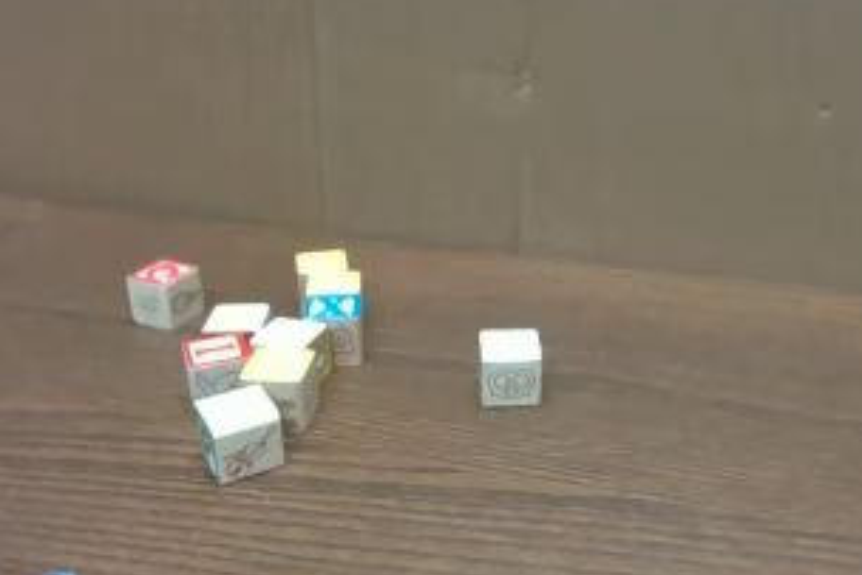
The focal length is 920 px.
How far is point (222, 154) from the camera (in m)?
0.681
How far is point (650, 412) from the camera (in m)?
0.471
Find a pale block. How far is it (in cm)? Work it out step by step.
Position in the image: (160, 284)
Endpoints: (129, 294), (202, 294)
Size in pixels = 202 - 129 = 73 px
Physical size ≈ 4.1 cm
Depth = focal length · physical size / size in pixels = 920 · 4.1 / 73 = 51.7 cm
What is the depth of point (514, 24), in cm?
58.5
